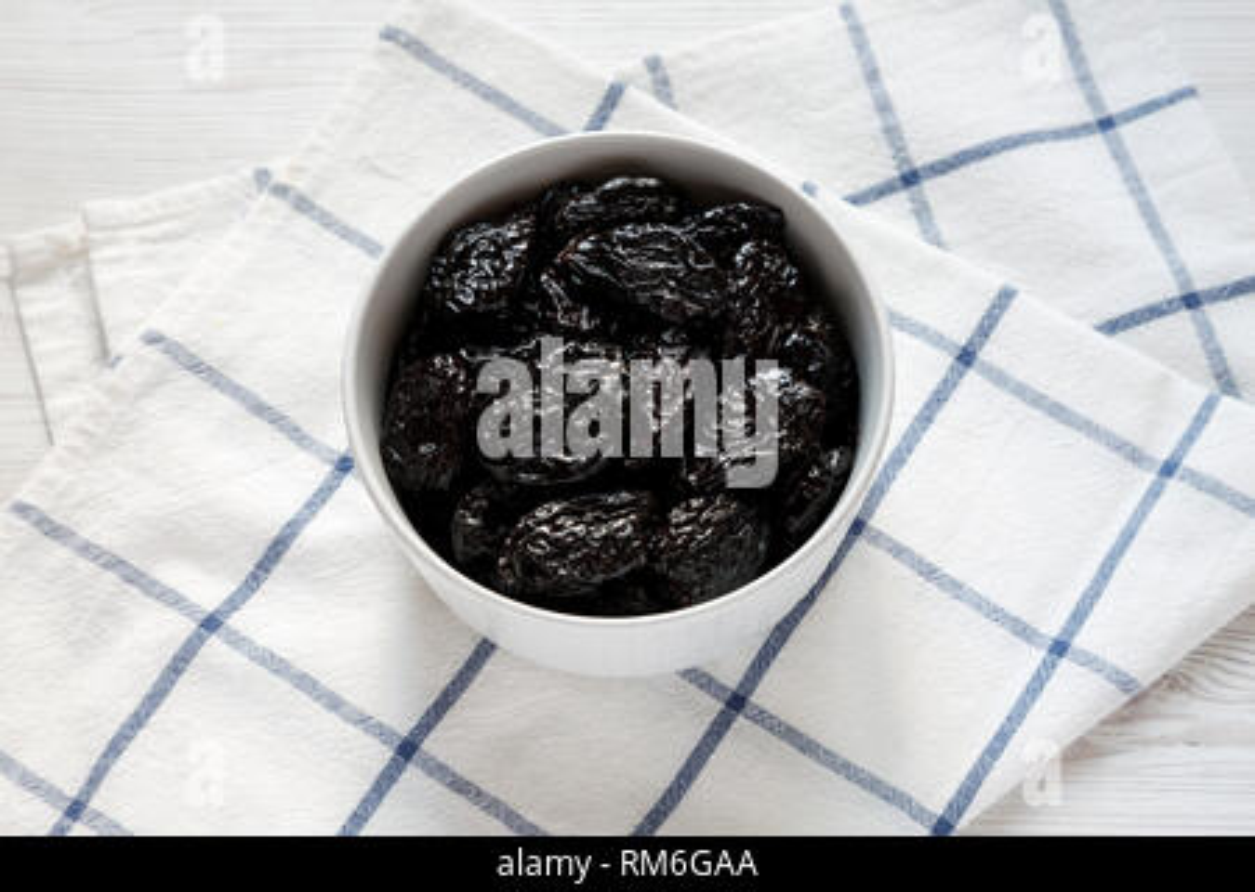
**Question:** From this vantage point, how far off is the pile of dried prune near (620, 321) in millimetres? No need to be exact.
**Answer:** about 482 mm

**Question:** Is the breadth of the bowl rim near (614, 623) smaller than 280 mm? Reply YES or NO.
**Answer:** YES

**Question:** How wide is the white ceramic bowl near (634, 631) from the gripper's point of view in millimetres? No need to be exact.
**Answer:** about 124 mm

